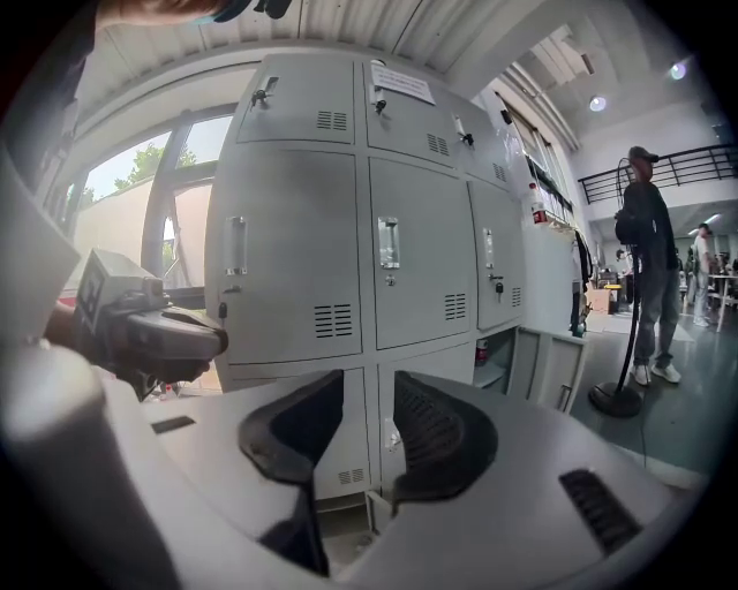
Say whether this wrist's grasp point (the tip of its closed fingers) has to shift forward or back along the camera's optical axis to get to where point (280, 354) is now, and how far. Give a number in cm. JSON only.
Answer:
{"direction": "forward", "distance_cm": 18.8}

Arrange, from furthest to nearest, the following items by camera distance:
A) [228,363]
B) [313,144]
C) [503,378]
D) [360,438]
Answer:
[503,378], [360,438], [313,144], [228,363]

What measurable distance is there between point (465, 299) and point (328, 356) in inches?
14.13

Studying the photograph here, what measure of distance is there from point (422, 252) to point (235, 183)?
41.5 centimetres

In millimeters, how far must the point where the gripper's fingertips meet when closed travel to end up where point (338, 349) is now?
234

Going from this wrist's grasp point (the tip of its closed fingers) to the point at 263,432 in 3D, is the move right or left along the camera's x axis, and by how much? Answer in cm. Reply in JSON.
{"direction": "left", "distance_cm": 2.7}

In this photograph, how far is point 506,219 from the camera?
47.3cm

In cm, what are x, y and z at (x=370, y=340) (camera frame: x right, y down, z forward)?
(0.4, 10.3, 34.5)

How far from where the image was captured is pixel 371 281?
1.124 ft

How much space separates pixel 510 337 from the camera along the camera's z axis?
1.847 feet

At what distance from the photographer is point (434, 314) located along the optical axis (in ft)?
1.273

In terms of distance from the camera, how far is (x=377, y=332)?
0.349 metres

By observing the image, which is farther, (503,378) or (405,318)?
(503,378)

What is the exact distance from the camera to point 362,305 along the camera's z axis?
0.338m

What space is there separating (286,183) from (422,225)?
301mm

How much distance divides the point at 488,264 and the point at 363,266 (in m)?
0.348

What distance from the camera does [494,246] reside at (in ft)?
1.431

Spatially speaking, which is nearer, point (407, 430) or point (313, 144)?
point (407, 430)

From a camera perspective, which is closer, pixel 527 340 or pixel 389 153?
pixel 389 153

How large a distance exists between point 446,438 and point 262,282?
12.88 inches

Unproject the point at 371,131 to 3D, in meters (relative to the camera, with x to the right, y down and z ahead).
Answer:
(0.008, -0.381, 0.334)

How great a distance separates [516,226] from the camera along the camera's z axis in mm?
492

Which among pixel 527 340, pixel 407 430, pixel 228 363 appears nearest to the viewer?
pixel 407 430

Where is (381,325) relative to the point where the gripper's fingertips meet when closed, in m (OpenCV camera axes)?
(0.032, 0.020, 0.244)

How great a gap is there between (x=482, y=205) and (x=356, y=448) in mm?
747

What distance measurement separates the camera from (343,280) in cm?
32.6

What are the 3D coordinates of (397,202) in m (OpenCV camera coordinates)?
(0.063, -0.193, 0.355)
